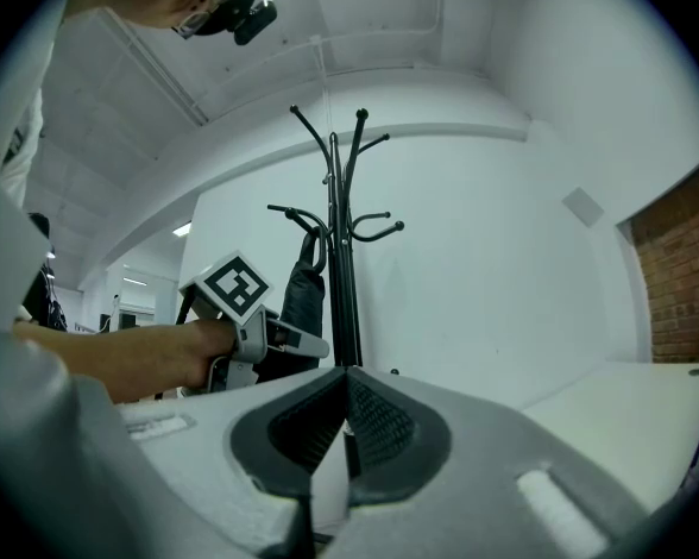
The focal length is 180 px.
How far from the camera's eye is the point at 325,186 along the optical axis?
0.845 metres

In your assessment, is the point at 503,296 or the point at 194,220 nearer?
the point at 503,296

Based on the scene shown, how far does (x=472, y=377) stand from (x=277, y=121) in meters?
1.991

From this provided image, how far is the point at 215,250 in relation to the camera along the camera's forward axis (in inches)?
35.12

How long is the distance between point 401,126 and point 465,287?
0.974 m

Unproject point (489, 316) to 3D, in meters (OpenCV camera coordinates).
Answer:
(0.523, 0.143, 0.572)

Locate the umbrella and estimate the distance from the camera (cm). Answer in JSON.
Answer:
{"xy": [304, 299], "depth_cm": 28.3}

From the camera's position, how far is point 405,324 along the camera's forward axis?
0.624 metres

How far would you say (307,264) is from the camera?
12.19 inches

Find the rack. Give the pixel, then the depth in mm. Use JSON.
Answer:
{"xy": [342, 232], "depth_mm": 387}

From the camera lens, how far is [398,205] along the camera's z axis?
2.477ft

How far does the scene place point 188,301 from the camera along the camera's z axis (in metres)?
0.167

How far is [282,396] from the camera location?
71 millimetres

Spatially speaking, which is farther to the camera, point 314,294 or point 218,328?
point 314,294

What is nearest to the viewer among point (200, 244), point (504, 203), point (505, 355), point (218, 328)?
point (218, 328)

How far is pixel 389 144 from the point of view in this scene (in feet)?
2.866

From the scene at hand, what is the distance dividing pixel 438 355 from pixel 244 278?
2.101ft

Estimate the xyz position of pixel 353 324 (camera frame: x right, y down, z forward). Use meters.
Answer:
(0.009, 0.091, 0.361)

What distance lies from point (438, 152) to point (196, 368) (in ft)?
3.999
